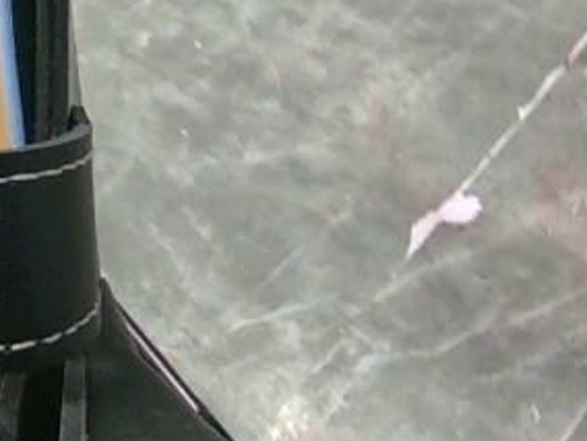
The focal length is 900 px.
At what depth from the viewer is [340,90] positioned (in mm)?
391

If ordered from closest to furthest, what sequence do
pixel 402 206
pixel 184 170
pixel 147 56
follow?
pixel 402 206 → pixel 184 170 → pixel 147 56

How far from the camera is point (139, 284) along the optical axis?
417mm

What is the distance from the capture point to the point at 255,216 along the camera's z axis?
0.397 metres

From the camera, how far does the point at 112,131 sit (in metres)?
0.447

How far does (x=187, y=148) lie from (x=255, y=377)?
11.3 cm

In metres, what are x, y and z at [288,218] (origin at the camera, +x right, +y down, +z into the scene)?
(-0.004, -0.001, 0.388)

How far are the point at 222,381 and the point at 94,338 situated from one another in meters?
0.287

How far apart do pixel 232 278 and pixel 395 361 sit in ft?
0.263

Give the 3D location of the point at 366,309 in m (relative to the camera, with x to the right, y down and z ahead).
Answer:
(0.026, 0.034, 0.363)

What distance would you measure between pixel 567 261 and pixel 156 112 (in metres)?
0.200

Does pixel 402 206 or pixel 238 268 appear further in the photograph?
pixel 238 268

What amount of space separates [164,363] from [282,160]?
104 mm

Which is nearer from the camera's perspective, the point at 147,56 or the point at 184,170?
the point at 184,170

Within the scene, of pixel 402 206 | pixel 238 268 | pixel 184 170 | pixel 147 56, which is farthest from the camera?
pixel 147 56

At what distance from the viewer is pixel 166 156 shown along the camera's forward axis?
0.427 metres

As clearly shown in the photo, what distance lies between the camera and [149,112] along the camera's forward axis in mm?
438

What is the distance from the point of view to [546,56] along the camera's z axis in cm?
35.5

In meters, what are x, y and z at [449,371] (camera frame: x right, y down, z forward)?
(0.053, 0.054, 0.344)

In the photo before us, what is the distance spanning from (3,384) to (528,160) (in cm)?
28.3

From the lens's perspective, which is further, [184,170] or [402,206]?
[184,170]

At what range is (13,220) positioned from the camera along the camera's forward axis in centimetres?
8.8

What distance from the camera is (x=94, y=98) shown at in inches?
18.06
